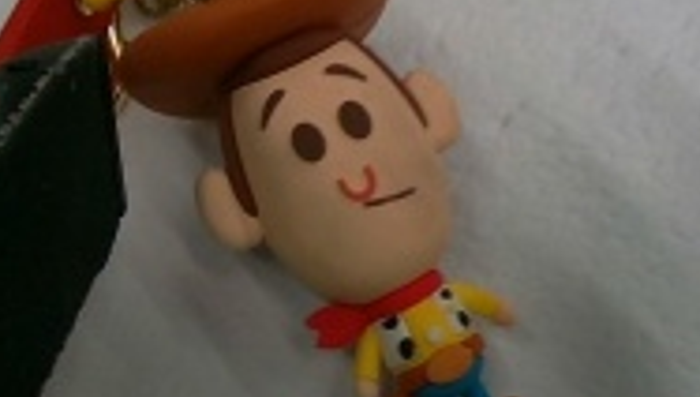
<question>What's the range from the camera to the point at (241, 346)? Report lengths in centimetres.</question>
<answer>11.1 centimetres</answer>
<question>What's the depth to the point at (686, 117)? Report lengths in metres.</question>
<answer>0.125 metres</answer>
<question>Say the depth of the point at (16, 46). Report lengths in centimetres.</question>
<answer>9.6 centimetres</answer>
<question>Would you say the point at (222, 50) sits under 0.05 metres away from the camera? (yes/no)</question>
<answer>No</answer>
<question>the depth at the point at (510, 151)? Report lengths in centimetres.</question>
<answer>12.3 centimetres</answer>
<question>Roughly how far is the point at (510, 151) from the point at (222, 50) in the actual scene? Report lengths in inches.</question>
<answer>1.9 inches</answer>
